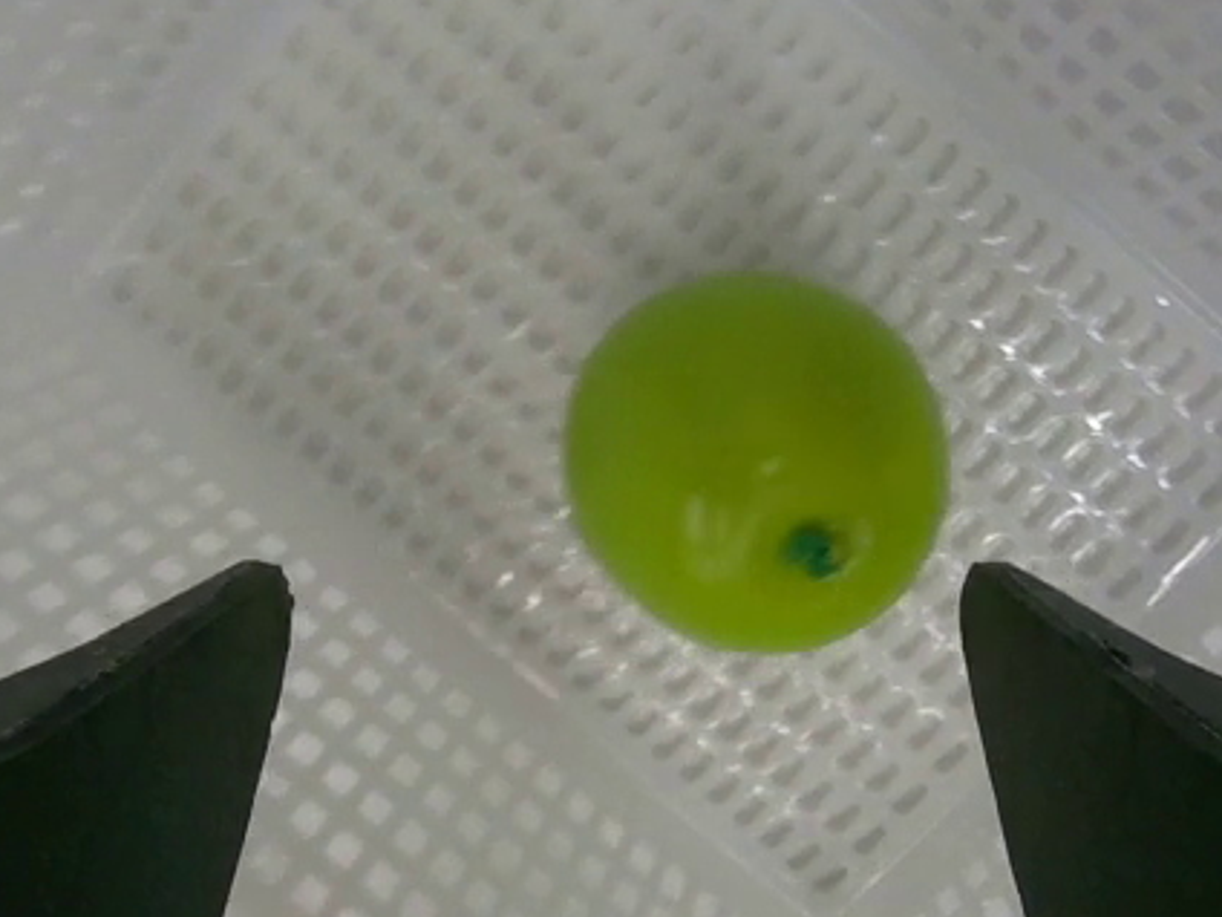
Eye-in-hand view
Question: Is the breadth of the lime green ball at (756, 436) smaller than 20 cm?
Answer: Yes.

